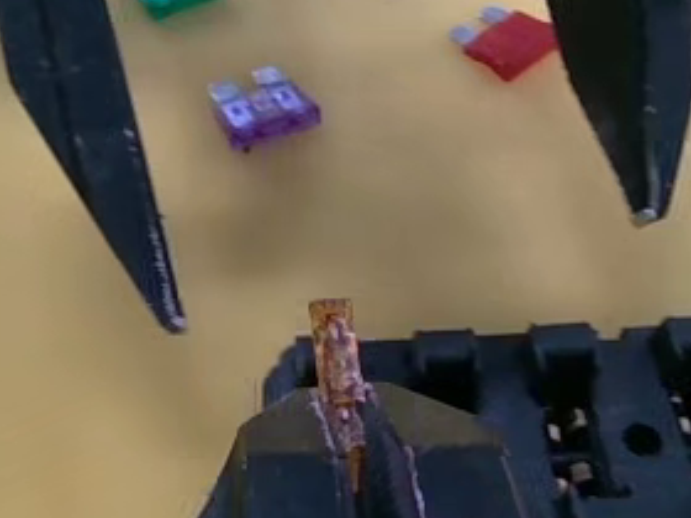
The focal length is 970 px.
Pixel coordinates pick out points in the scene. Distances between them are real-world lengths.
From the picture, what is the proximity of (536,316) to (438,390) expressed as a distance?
39 mm

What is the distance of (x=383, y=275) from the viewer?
0.562 ft

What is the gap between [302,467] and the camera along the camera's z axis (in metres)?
0.076

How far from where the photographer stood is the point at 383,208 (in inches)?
7.16

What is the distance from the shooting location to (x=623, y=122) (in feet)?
0.520

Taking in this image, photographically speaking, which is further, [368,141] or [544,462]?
[368,141]

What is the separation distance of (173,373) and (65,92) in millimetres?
48

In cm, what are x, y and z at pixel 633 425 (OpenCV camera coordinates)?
(3.8, 2.2, 13.0)

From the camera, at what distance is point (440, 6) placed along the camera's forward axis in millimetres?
224

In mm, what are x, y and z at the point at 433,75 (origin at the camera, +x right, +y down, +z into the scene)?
(18, -38, 208)

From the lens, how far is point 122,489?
14.2cm

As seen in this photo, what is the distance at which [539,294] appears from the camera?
0.553 ft

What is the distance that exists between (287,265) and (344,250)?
0.42 inches

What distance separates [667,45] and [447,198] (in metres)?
0.048

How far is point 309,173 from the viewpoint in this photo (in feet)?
0.617

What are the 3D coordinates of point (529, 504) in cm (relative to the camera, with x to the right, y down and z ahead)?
(1.4, 1.9, 7.3)

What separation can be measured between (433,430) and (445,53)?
14.3cm

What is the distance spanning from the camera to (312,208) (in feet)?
0.597
